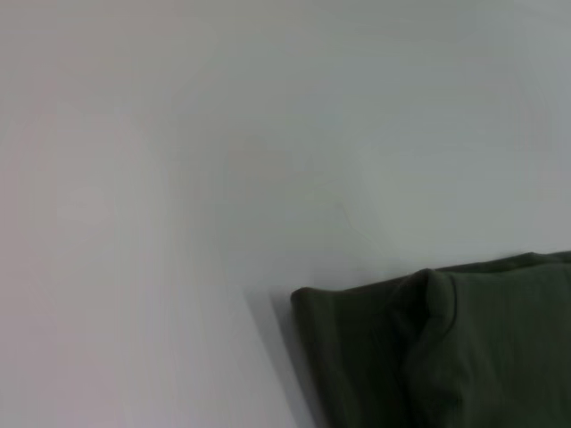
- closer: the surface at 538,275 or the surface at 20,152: The surface at 20,152.
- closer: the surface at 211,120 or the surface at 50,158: The surface at 50,158.
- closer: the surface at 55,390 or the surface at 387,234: The surface at 55,390.
